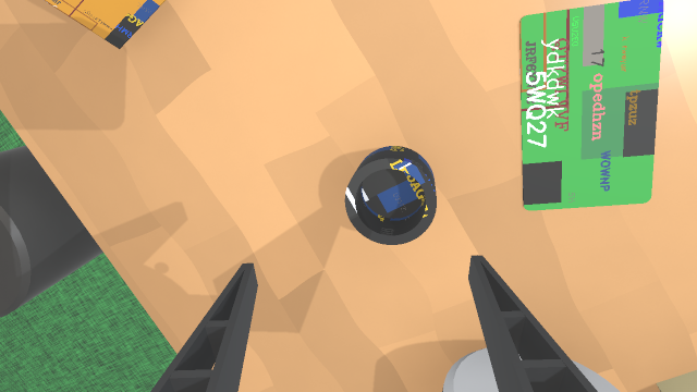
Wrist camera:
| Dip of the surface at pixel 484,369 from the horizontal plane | 90° |
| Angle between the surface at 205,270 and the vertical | 90° |
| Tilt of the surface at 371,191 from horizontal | 0° |
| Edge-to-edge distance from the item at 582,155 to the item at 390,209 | 4 cm |
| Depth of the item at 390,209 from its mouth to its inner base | 2 cm |
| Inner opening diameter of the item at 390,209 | 3 cm |
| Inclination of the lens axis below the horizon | 69° |
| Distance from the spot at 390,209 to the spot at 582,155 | 9 cm |
